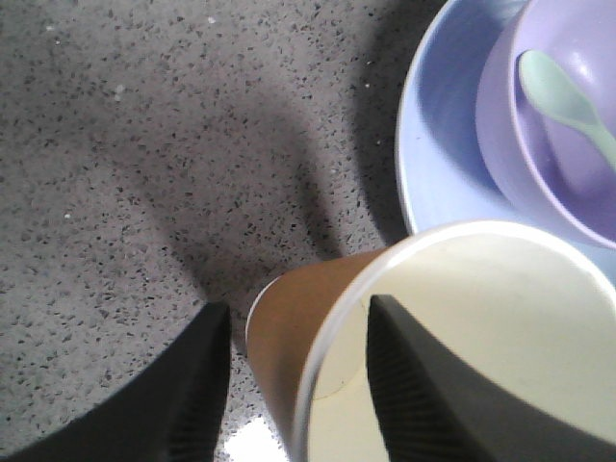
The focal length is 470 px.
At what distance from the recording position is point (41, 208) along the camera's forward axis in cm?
19.1

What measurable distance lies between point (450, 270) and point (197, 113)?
0.13 meters

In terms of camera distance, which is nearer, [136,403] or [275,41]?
[136,403]

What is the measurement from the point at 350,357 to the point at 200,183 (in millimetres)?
102

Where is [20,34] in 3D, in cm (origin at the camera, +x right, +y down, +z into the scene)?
(-11.5, -7.1, 19.5)

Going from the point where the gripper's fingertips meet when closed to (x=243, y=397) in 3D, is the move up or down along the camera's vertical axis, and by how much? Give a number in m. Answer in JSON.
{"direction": "down", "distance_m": 0.053}

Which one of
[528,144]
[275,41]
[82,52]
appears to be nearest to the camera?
[82,52]

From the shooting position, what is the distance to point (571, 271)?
0.370 feet

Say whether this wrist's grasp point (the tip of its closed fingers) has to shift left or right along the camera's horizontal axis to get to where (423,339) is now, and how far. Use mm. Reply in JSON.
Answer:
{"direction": "right", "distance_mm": 24}

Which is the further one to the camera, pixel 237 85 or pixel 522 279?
pixel 237 85

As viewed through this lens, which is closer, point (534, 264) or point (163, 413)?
point (163, 413)

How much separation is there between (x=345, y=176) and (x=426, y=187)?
1.48 inches

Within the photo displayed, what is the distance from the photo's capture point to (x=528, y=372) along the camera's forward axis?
0.13m

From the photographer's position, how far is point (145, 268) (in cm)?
20.0

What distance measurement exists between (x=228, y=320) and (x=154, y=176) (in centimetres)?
11.1

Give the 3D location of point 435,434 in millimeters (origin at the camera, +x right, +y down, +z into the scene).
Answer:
(21, 35, 73)

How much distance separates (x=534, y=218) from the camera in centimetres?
21.1

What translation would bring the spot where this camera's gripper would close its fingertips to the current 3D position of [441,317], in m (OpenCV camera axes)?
(0.043, 0.004, 0.028)

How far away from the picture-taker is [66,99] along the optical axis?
19.7 centimetres

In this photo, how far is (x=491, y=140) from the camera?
0.20 m

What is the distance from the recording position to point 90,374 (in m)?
0.19

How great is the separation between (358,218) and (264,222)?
0.04 metres

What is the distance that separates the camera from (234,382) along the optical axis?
0.21 m

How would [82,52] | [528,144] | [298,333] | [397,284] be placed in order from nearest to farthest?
[298,333]
[397,284]
[82,52]
[528,144]

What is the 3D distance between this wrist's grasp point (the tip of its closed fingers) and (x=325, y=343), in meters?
0.03

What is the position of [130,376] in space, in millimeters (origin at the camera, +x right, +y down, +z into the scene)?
(-70, 69, 195)

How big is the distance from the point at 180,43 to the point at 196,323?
0.498 ft
